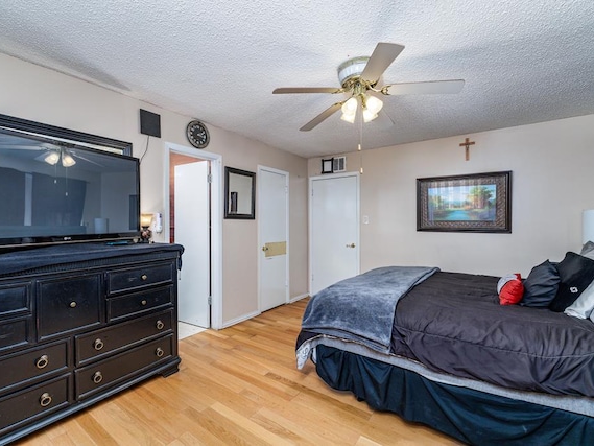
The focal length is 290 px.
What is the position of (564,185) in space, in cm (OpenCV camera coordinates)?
(286, -40, 321)

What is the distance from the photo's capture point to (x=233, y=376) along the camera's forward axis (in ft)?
7.89

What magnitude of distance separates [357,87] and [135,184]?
6.39 feet

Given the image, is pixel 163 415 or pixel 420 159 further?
pixel 420 159

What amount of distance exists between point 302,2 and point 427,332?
6.40 ft

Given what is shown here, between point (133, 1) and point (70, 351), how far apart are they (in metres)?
2.06

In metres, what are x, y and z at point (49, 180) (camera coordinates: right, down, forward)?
(-1.66, -0.29, 1.91)

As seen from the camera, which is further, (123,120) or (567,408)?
(123,120)

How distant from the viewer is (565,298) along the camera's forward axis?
184 centimetres

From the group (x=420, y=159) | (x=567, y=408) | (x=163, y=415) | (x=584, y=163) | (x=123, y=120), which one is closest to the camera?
(x=567, y=408)

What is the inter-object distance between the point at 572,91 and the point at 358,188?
2474 mm

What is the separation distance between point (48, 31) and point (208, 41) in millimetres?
917

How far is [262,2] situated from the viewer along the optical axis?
1462 millimetres

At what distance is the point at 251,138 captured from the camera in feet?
12.6

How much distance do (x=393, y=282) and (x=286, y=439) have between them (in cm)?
135

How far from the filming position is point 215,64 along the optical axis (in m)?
2.03

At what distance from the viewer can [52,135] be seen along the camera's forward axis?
6.80 feet

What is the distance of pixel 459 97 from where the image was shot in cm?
262

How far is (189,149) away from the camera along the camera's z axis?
10.1ft

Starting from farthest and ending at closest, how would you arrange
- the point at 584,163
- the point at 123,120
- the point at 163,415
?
the point at 584,163 → the point at 123,120 → the point at 163,415

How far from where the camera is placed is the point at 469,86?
2.41m

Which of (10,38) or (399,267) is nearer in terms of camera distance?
(10,38)

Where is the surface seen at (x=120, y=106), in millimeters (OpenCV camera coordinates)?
(-1539, -1018, 2495)
